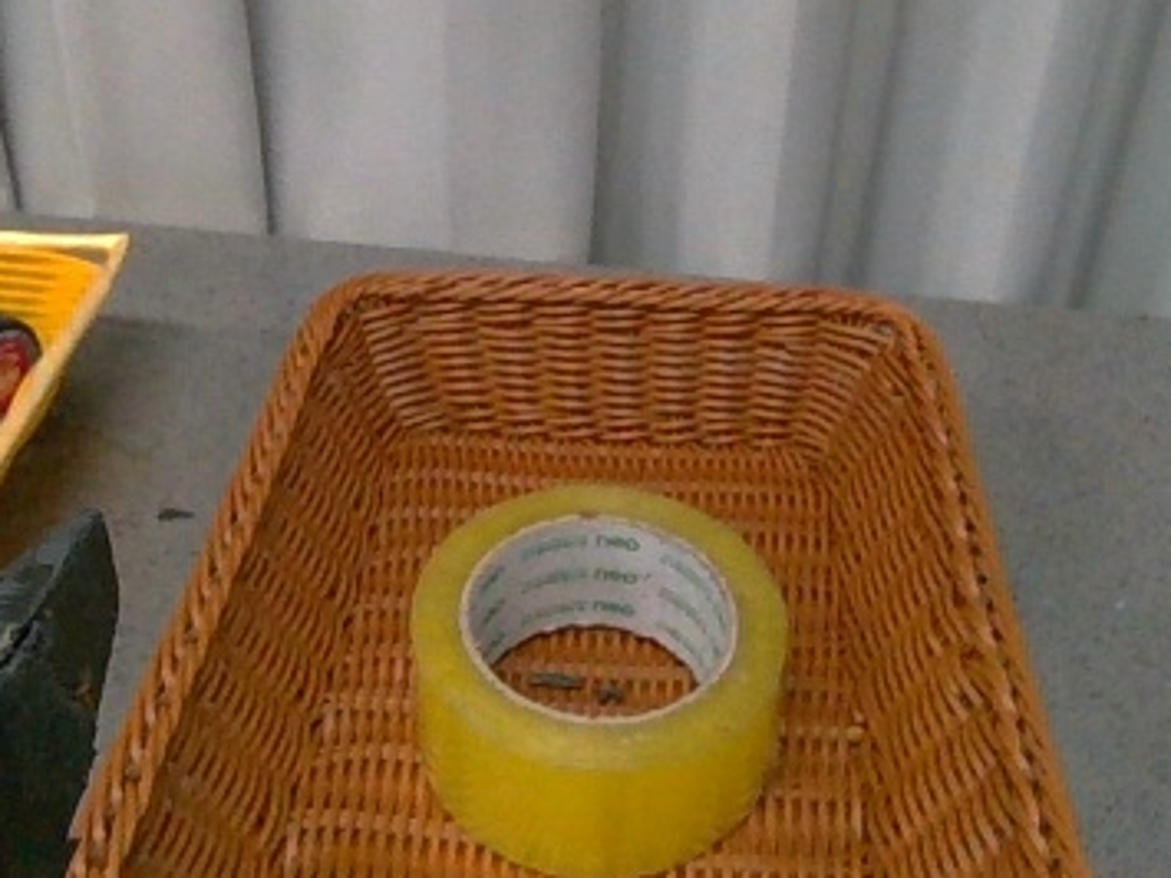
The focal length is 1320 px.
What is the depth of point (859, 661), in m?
0.430
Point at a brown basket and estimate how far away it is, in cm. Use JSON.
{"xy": [275, 869], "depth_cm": 36.4}
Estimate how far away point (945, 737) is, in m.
0.369
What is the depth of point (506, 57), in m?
0.621
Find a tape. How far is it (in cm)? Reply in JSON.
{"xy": [575, 797], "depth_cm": 34.9}
